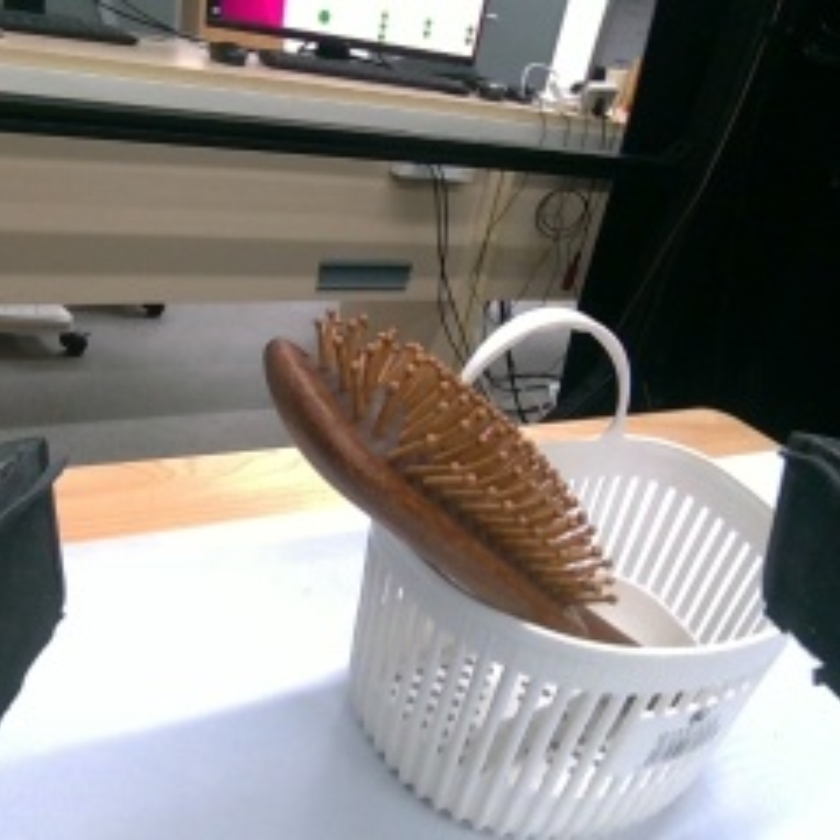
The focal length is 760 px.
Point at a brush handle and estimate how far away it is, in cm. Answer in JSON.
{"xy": [351, 467], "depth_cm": 18.1}
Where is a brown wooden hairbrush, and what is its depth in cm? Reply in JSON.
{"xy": [404, 435], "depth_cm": 19.2}
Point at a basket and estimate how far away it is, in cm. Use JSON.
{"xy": [547, 729], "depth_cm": 23.3}
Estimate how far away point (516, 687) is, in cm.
22.7
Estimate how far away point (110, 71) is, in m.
1.16
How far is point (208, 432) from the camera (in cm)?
165.4
